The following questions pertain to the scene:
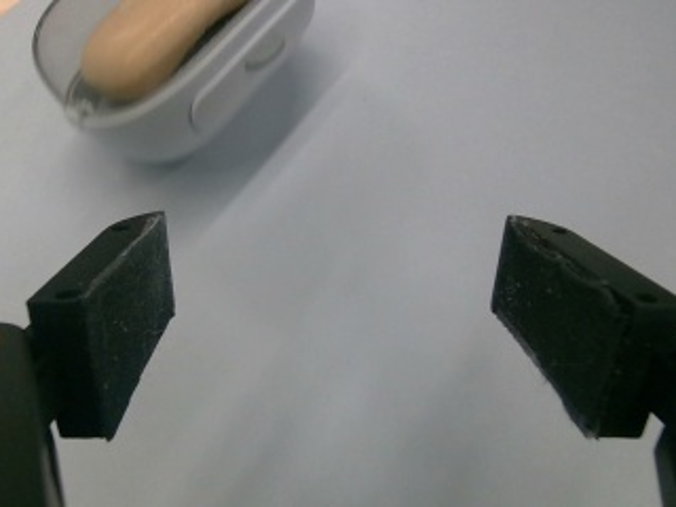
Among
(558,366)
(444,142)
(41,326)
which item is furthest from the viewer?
(444,142)

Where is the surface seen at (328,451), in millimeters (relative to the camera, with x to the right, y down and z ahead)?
(-4, 79, 184)

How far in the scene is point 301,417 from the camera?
18.8 centimetres

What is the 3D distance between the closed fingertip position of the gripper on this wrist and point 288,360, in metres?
0.10

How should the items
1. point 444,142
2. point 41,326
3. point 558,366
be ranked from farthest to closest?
point 444,142 > point 558,366 > point 41,326

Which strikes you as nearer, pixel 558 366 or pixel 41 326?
pixel 41 326

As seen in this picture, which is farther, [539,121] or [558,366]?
[539,121]

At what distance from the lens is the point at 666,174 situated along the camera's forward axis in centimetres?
23.6

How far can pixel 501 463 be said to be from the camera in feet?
0.61

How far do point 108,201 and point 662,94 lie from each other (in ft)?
0.95

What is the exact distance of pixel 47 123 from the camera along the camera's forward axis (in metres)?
0.23

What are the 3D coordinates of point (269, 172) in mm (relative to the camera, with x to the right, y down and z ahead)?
(-34, -40, 224)

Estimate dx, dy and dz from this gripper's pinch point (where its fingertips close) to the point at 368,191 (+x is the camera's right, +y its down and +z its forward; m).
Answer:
(0.018, -0.025, 0.116)

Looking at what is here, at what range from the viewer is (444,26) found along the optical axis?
26.0 centimetres

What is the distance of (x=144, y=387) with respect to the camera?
18.7 centimetres

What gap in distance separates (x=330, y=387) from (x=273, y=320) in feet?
0.12

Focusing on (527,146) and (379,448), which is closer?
(379,448)

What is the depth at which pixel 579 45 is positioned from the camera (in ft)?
0.85

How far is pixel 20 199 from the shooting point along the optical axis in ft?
0.70

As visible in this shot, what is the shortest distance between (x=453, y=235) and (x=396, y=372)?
6.9 cm

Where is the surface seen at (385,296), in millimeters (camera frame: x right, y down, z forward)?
(21, 19, 207)

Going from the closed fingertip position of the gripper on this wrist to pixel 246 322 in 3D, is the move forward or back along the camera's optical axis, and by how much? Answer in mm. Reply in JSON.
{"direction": "forward", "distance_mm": 92}

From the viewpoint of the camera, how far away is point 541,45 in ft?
0.85

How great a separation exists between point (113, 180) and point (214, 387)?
0.11m

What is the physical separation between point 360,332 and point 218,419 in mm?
69

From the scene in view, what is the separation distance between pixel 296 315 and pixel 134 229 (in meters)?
0.12

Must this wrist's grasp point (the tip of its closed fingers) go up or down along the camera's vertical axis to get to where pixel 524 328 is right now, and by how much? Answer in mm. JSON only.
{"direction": "down", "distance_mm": 20}
